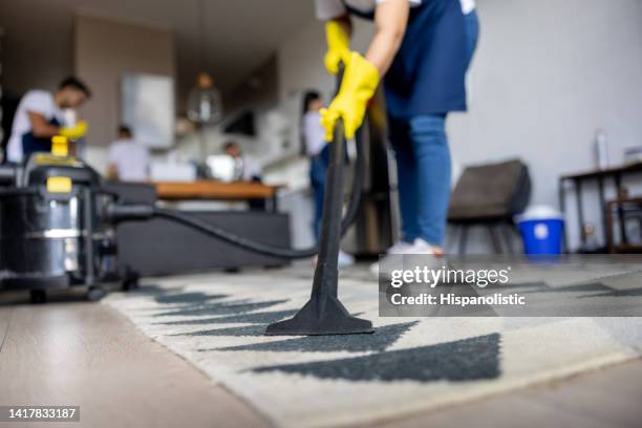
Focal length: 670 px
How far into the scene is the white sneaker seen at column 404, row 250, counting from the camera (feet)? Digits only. 7.4
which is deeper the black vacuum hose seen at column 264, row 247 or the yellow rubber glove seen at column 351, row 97 black vacuum hose
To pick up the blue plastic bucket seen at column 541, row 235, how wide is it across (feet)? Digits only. 1.0
